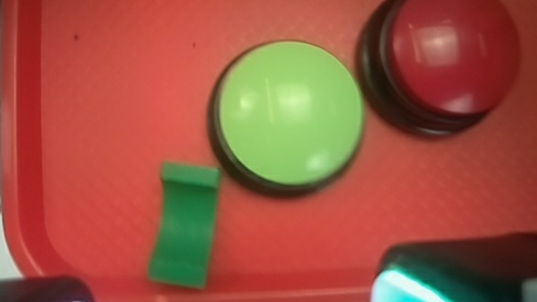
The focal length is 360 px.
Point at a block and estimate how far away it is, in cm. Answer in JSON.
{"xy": [184, 224], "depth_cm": 20.6}
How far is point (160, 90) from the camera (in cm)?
22.8
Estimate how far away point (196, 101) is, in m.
0.228
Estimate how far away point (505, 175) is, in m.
0.223
